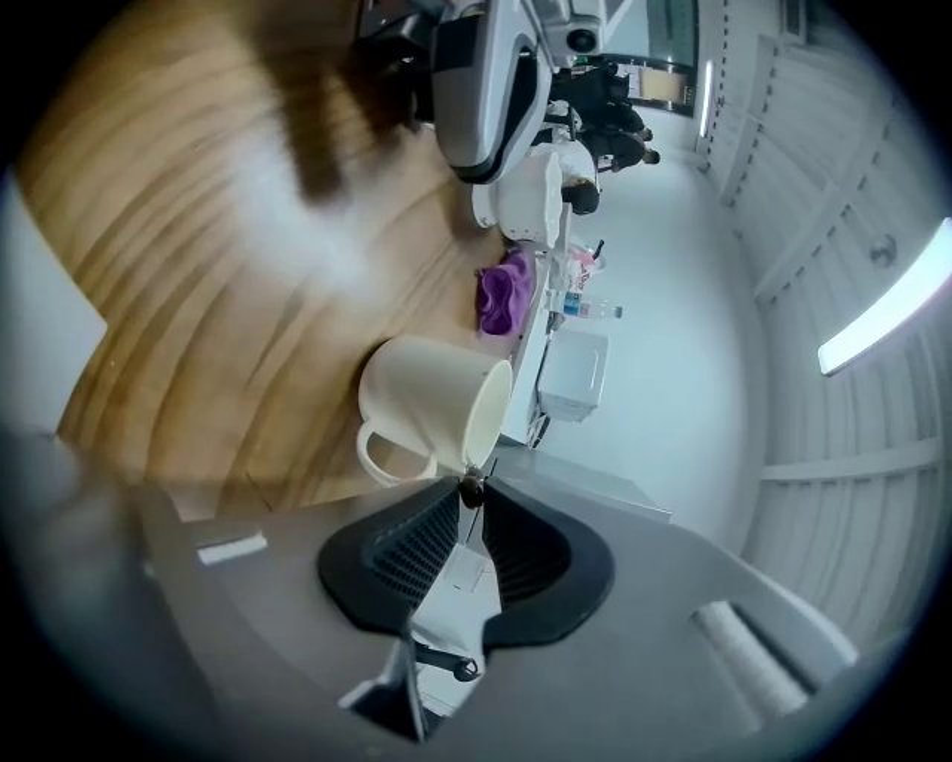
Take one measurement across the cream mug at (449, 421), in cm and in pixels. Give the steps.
True size ≈ 10.5 cm
Edges: (359, 401), (499, 433)
Size in pixels = √((499 - 359)² + (433 - 401)²) = 144 px
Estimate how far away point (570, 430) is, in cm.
138.0
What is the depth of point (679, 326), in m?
1.341
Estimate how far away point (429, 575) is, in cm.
7.9
